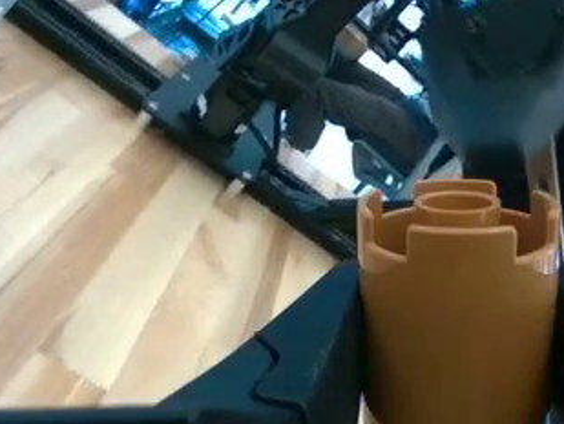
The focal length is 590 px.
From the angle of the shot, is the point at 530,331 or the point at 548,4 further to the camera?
the point at 548,4

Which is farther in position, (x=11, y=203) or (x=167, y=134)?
(x=167, y=134)

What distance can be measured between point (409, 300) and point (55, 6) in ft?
2.066

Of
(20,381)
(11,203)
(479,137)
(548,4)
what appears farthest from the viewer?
(11,203)

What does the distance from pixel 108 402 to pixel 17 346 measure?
0.185 feet

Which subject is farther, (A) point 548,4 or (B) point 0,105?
(B) point 0,105

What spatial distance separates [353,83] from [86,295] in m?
1.873

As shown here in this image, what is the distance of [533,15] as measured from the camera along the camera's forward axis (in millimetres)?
151

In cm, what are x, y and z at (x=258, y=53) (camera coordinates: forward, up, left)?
(54.3, 14.3, 2.0)

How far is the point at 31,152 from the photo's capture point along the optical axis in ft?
1.554

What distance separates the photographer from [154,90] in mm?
622

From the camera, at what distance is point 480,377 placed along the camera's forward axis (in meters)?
0.076

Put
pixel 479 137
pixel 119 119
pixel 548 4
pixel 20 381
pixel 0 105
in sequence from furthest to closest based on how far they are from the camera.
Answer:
1. pixel 119 119
2. pixel 0 105
3. pixel 20 381
4. pixel 548 4
5. pixel 479 137

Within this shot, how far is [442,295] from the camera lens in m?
0.075

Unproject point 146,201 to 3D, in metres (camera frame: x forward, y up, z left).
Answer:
(0.514, 0.009, 0.106)

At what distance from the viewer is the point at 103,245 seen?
1.461 feet

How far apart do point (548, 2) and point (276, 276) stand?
0.427m

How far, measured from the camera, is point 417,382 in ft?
0.260

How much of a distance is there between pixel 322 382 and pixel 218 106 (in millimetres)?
542

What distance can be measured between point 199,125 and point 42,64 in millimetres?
142

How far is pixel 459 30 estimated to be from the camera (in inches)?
6.35

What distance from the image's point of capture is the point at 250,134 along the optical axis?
651 mm

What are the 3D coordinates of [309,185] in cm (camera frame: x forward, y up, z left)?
(69.1, 3.1, -3.4)
